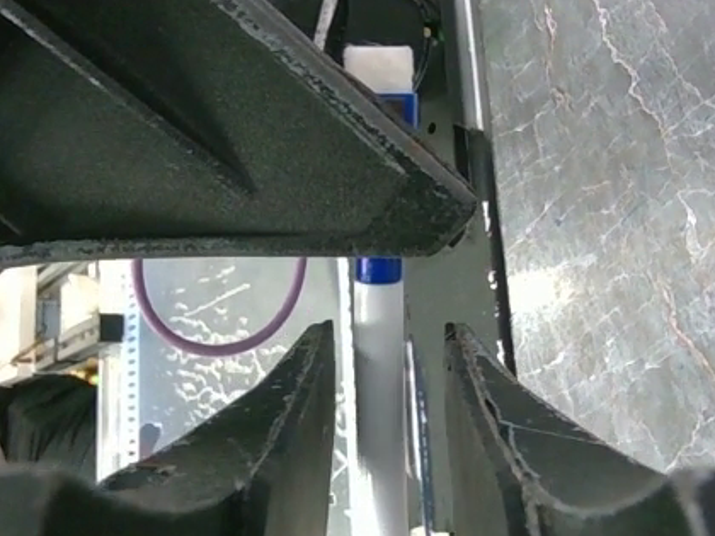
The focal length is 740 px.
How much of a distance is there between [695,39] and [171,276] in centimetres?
50.0

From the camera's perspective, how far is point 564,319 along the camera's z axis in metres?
0.319

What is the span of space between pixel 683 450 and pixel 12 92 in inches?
9.90

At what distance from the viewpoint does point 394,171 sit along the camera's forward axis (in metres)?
0.120

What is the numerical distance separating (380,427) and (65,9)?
0.087 meters

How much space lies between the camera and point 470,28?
1.249 feet

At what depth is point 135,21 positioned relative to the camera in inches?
4.48

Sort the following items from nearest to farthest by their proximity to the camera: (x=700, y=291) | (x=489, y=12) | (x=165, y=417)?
(x=700, y=291), (x=489, y=12), (x=165, y=417)

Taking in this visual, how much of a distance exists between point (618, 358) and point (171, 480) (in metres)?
0.256

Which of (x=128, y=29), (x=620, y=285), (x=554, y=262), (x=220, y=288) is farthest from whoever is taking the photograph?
(x=220, y=288)

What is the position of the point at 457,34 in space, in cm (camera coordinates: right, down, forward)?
(5.3, -12.3, 38.2)

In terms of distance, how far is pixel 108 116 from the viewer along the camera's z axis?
0.392ft

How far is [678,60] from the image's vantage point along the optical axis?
28.2 cm

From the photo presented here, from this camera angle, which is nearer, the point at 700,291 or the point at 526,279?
the point at 700,291

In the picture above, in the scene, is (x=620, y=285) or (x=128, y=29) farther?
(x=620, y=285)

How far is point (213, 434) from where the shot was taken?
0.090 m

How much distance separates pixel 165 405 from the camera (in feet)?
2.145

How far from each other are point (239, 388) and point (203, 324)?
82mm

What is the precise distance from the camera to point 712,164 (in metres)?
0.267

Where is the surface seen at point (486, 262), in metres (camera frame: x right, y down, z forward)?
(0.064, -0.003, 0.359)

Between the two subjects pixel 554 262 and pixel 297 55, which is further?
pixel 554 262

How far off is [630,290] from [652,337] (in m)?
0.021

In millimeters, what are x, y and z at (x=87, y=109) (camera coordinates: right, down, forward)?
(-43, -25, 119)
